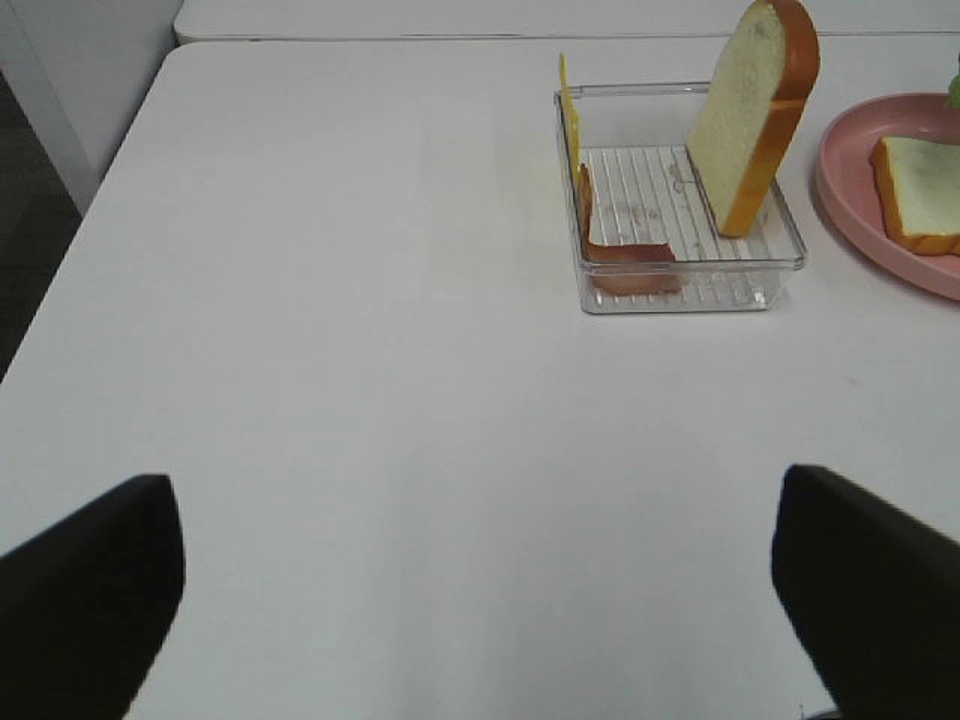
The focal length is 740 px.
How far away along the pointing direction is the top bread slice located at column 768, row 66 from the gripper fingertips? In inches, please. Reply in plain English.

To be level with the top bread slice located at column 768, row 66, the gripper must still advance 14.5 in.

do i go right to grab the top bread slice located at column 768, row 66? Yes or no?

Yes

